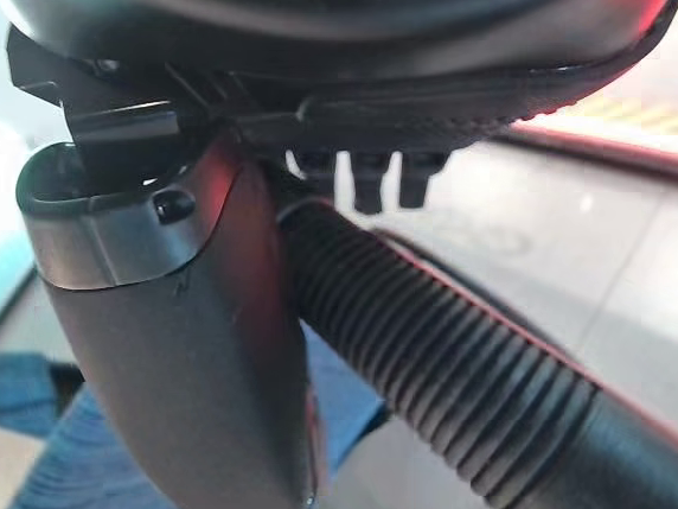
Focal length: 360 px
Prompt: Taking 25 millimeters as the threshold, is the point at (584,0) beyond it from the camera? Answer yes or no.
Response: yes

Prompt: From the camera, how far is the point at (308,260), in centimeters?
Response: approx. 8.3 centimeters

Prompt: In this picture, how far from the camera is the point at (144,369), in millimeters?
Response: approx. 61 millimeters

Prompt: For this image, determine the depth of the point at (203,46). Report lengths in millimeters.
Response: approx. 47 millimeters

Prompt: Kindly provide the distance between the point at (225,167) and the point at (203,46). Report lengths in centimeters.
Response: approx. 1.9 centimeters

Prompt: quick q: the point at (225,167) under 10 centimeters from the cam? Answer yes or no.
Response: yes

